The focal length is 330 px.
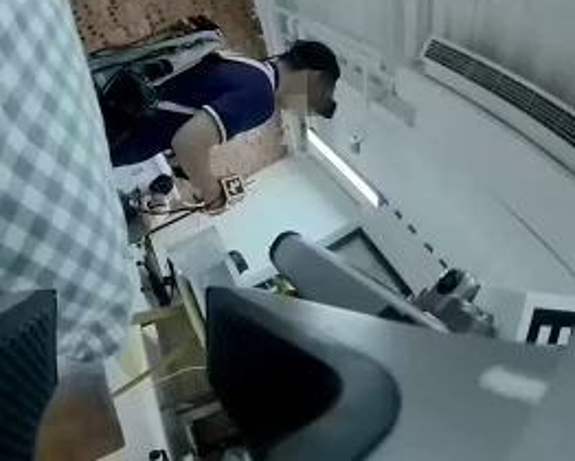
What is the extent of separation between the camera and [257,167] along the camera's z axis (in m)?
5.223

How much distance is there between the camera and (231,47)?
3.389m

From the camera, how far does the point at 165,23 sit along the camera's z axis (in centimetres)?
269.0

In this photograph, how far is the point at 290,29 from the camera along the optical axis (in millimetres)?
3516

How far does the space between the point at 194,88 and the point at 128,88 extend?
0.200m

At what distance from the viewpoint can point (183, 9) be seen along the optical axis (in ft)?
8.857

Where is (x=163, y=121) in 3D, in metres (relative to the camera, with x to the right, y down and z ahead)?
(-0.335, -0.302, 0.871)

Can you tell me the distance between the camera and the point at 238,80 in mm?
923

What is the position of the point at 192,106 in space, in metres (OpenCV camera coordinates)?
(-0.254, -0.348, 0.887)

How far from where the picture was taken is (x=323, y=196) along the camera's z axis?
5.074 m

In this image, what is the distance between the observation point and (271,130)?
4.792 m

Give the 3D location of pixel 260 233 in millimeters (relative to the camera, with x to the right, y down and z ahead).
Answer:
(-361, 48, 4759)

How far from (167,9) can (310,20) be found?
1.451 metres

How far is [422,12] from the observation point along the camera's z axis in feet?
7.853
